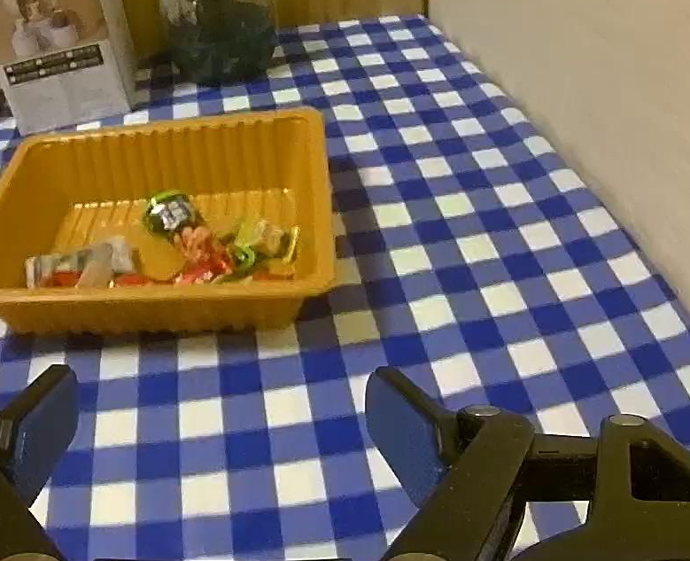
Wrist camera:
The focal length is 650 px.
Question: From this vantage point, how far off is the surface at (x=101, y=230)?
Answer: Depth: 53.9 centimeters.

Question: Give me the depth of the surface at (x=185, y=243).
Answer: Roughly 49.1 centimeters from the viewpoint.

Question: How far does the camera sit from the surface at (x=313, y=370)?
Answer: About 43.0 centimeters from the camera.

Question: Taking 8.9 centimeters as the threshold, is the surface at (x=62, y=400) beyond it from the camera? Yes or no?
Answer: Yes

Question: Compared with the surface at (x=655, y=474), is the surface at (x=213, y=140) farther from the camera? Yes or no?
Answer: Yes

Question: Tell me the distance from the viewpoint to the surface at (x=237, y=66).
Answer: It's roughly 69.6 centimeters from the lens.

